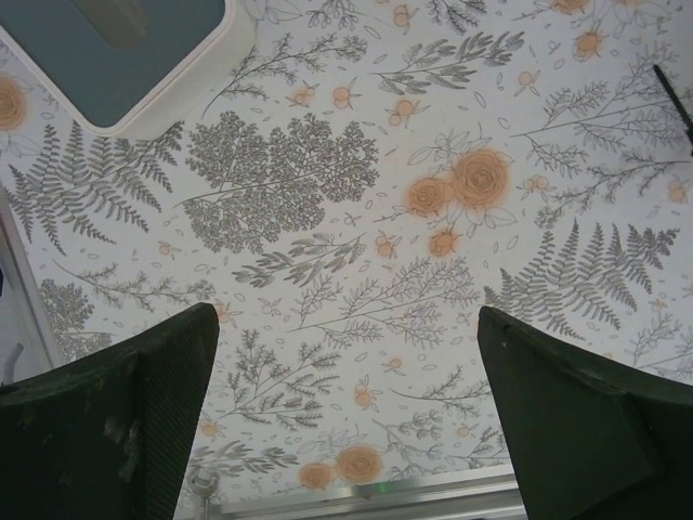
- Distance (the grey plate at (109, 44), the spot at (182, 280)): 17 centimetres
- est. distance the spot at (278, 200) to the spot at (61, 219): 18 centimetres
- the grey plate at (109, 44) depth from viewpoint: 25 centimetres
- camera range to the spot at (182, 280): 34 centimetres
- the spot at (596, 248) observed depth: 33 centimetres
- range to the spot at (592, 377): 9 centimetres
